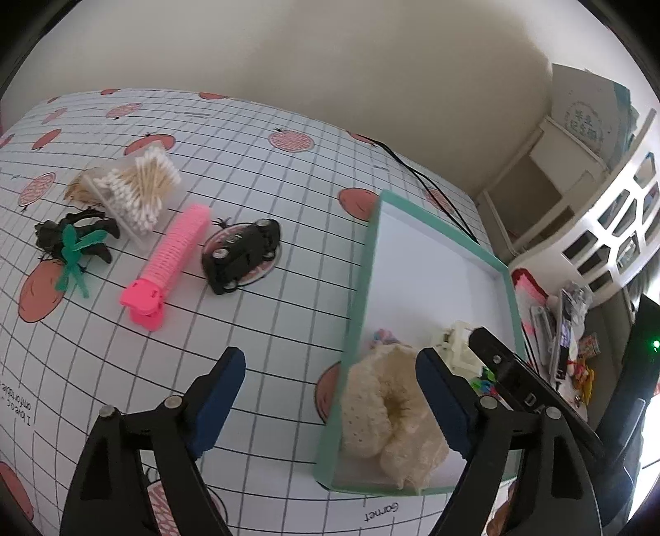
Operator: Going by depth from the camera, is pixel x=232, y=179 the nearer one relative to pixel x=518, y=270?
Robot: yep
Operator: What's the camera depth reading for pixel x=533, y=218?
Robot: about 52.9 centimetres
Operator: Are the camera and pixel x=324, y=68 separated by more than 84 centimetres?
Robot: nope
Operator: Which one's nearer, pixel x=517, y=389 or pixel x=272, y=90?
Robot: pixel x=517, y=389
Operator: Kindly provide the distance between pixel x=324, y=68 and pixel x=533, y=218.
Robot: about 65.8 centimetres
